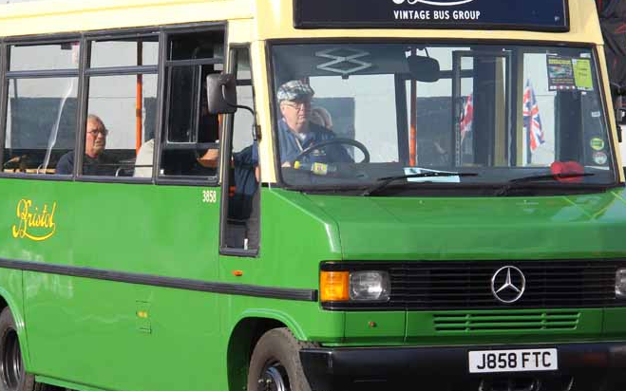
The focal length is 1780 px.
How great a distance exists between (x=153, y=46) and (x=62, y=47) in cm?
141

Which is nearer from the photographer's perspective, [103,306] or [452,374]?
[452,374]

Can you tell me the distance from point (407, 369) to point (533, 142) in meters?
1.71

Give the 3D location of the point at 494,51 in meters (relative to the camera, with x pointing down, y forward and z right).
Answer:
(-0.82, 10.19, 1.04)

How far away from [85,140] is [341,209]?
3208 mm

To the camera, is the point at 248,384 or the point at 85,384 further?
the point at 85,384

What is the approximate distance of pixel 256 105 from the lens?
986 cm

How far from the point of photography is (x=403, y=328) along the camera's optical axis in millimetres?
9142

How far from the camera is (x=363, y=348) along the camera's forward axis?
30.0 feet

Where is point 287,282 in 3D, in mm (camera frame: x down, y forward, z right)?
(458, 9388, -135)

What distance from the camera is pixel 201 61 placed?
34.9 ft

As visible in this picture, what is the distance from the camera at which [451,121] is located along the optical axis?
9992 millimetres

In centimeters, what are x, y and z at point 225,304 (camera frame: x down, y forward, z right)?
(62, 1012, -50)

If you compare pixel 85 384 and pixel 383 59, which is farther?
pixel 85 384

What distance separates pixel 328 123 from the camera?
32.0 feet

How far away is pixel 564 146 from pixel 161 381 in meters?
2.88

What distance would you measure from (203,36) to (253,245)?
4.84 ft

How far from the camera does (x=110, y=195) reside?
11.4 meters

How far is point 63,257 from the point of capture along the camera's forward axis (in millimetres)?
11958

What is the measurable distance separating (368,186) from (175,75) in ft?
6.17

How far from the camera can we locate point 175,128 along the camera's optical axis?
10.9 metres
